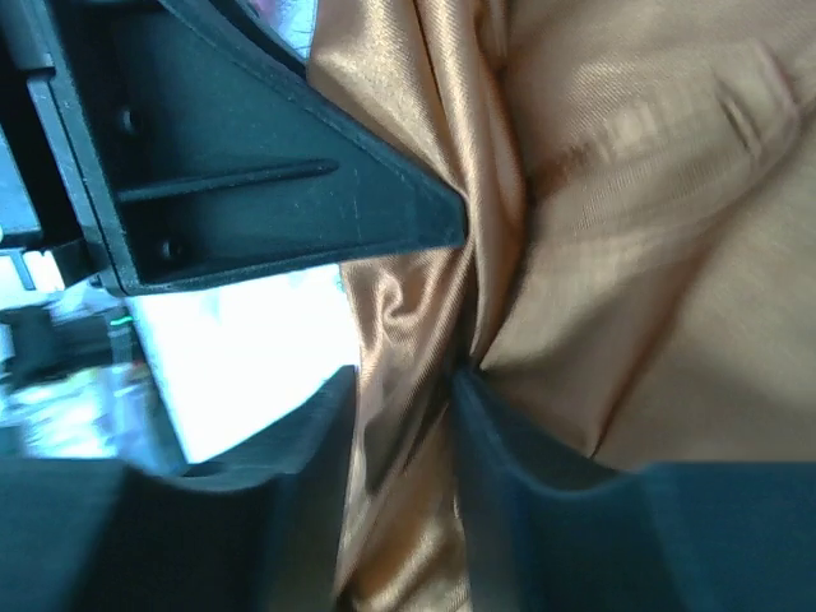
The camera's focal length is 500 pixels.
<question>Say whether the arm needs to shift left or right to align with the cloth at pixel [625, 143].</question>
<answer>Right, I think.</answer>
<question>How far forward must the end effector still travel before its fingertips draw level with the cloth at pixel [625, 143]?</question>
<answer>Around 1.8 centimetres to go.</answer>
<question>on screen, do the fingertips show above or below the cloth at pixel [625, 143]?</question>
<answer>In the photo, the fingertips are below the cloth at pixel [625, 143].</answer>
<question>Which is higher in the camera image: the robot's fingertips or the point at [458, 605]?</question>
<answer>In the camera image, the robot's fingertips appear higher than the point at [458, 605].</answer>
